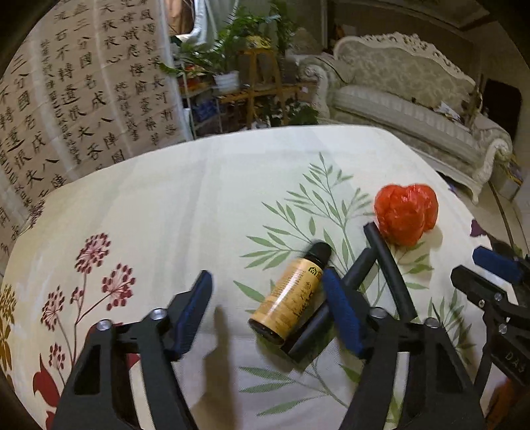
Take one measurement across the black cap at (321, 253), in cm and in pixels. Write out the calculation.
Physical span ≈ 1.6 cm
Edges: (310, 247), (329, 259)
Span in pixels = √((329 - 310)² + (259 - 247)²) = 22 px
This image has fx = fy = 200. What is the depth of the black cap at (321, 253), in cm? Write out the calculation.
Depth = focal length × physical span / span in pixels = 200 × 1.6 / 22 = 14.5 cm
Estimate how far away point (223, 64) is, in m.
0.929
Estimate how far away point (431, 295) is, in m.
0.113
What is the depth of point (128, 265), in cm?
14.5
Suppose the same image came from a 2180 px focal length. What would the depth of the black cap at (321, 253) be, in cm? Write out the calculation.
Depth = focal length × physical span / span in pixels = 2180 × 1.6 / 22 = 158.5 cm
